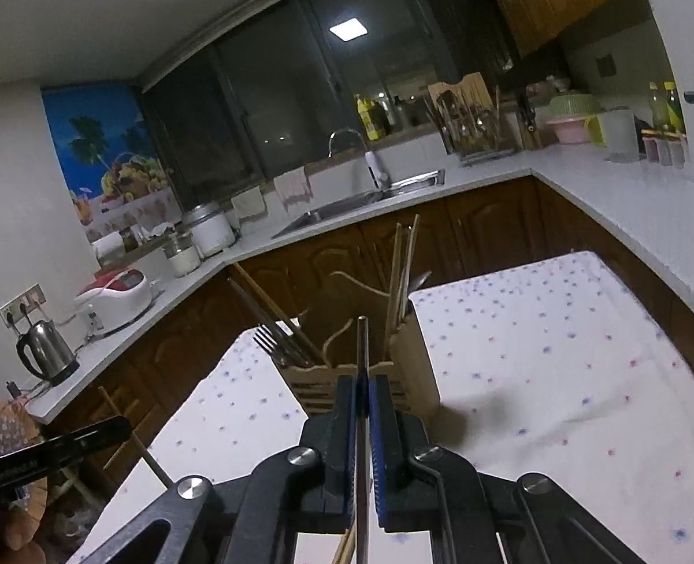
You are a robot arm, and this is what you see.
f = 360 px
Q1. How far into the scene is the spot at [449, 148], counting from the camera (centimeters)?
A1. 152.1 cm

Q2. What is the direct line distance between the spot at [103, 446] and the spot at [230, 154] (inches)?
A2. 92.1 in

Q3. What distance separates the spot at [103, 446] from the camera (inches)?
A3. 6.8 in

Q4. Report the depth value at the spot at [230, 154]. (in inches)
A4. 87.0 in

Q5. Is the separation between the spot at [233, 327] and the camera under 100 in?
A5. yep

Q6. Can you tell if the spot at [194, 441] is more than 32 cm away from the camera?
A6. yep

